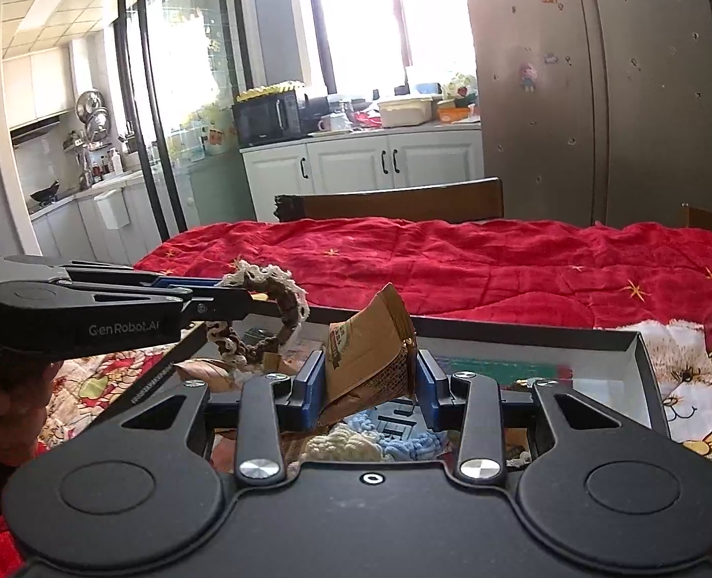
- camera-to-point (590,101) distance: 3 feet
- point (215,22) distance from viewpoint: 6 feet
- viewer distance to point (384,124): 6 feet
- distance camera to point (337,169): 6 feet
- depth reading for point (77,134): 9 feet
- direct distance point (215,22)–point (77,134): 7 feet
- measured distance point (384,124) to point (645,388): 6 feet
